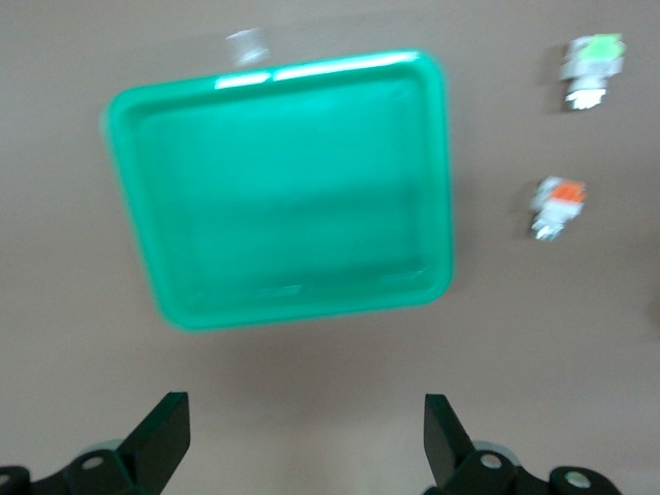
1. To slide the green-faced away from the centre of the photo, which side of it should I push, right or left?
left
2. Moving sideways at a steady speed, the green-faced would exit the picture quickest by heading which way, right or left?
right
